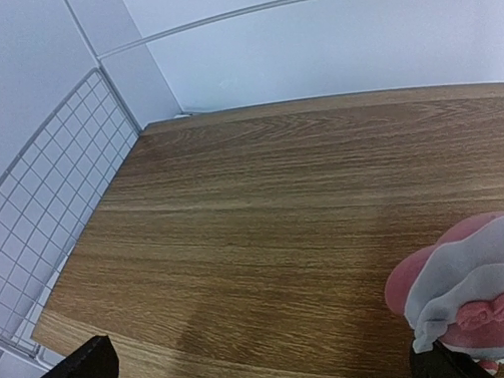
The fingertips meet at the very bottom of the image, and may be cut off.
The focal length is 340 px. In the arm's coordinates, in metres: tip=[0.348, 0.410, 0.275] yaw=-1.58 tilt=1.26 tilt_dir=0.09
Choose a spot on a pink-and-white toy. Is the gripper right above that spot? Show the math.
Pink-and-white toy: pixel (497, 289)
Going straight down, the gripper lands at: (285, 377)
Error right in the image ~ 0.062 m
Error up in the image ~ -0.002 m
Image right, in the arm's axes = (cos(yaw), sin(yaw)) = (cos(-1.58), sin(-1.58)) = (-0.009, -1.000)
Image up, in the arm's axes = (-sin(yaw), cos(yaw)) = (1.000, -0.009)
Move = error right * image right + error up * image up = 0.062 * (-0.009, -1.000) + (-0.002) * (1.000, -0.009) = (-0.003, -0.062) m
Goal = tip + move = (0.348, 0.410) + (-0.003, -0.062) = (0.345, 0.348) m
Distance to move = sqrt((-0.003)**2 + (-0.062)**2) = 0.062 m
Lined up (within 0.02 m)? 0.062 >= 0.02, so no
